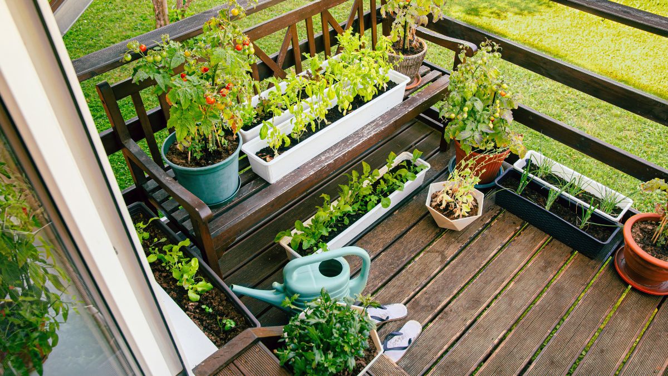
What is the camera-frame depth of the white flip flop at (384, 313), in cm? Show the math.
Edges: (368, 315), (407, 309)
True size across the line of sight ≈ 17.9 cm
Size in the image = √((407 - 368)² + (315 - 309)²) = 39 px
Focal length ≈ 490 px
Distance = focal length × true size / size in the image = 490 × 17.9 / 39 = 224.9 cm
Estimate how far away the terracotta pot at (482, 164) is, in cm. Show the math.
Edges: (454, 142), (510, 152)
True size across the line of sight ≈ 31.2 cm
Size in the image = √((510 - 454)² + (152 - 142)²) = 57 px
Distance = focal length × true size / size in the image = 490 × 31.2 / 57 = 268.2 cm
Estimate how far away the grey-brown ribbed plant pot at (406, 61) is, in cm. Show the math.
Edges: (391, 61), (426, 44)
True size across the line of sight ≈ 21.6 cm
Size in the image = √((426 - 391)² + (61 - 44)²) = 39 px
Distance = focal length × true size / size in the image = 490 × 21.6 / 39 = 271.4 cm
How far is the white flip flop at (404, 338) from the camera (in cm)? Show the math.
Edges: (415, 320), (386, 356)
True size across the line of sight ≈ 20.0 cm
Size in the image = √((415 - 386)² + (356 - 320)²) = 46 px
Distance = focal length × true size / size in the image = 490 × 20.0 / 46 = 213.0 cm
